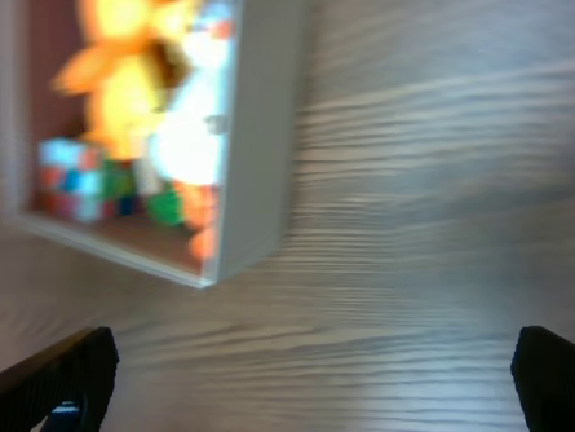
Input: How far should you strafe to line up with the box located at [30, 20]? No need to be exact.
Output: 20 cm left.
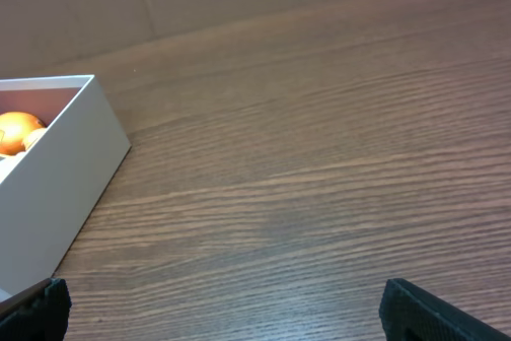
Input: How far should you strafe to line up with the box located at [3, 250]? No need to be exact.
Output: 15 cm left.
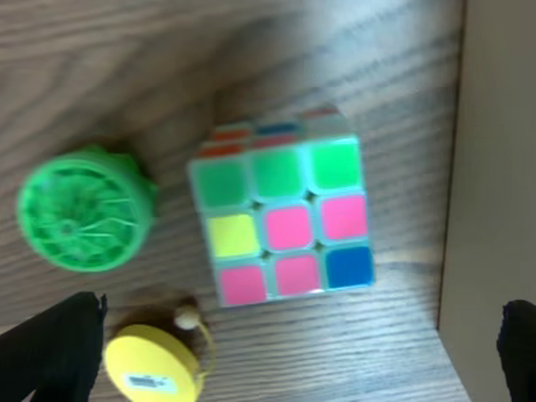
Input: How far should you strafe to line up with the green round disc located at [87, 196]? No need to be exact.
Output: 9 cm left.
